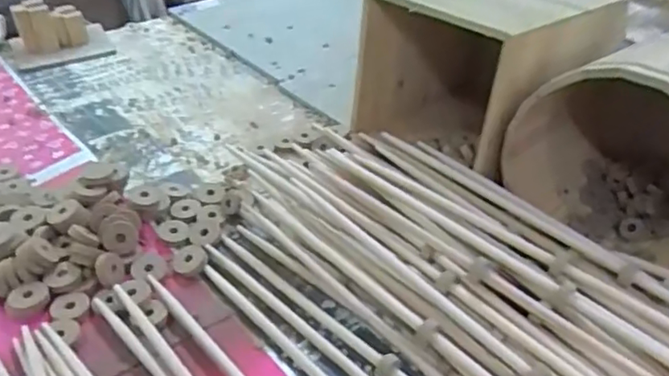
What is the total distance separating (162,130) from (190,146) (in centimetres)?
6.7

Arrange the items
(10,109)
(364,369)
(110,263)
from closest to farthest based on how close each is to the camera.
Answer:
(364,369) < (110,263) < (10,109)

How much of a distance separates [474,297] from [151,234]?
1.189 feet

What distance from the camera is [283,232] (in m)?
0.656

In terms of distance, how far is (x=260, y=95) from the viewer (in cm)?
93.9

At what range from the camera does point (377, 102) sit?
0.775m

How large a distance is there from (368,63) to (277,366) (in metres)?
0.390

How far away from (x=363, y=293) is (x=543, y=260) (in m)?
0.174

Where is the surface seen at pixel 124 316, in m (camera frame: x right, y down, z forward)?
(-0.201, 0.123, 0.562)

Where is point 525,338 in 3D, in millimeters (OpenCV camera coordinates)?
(161, 127, 481)

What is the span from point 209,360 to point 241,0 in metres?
0.850

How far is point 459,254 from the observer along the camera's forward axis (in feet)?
1.718

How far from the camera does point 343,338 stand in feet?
1.801

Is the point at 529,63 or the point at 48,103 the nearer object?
the point at 529,63

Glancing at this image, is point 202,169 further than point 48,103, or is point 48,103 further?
point 48,103

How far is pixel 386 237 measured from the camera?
578 millimetres

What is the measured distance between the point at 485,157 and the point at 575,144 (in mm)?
187

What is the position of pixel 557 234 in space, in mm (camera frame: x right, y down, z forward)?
(220, 46, 564)

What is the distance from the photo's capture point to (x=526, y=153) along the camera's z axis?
623 millimetres

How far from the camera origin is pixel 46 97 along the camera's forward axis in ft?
3.119

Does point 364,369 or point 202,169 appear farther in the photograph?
point 202,169

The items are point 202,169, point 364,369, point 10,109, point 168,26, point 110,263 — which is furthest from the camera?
point 168,26

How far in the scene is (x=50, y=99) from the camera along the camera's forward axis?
0.945 meters
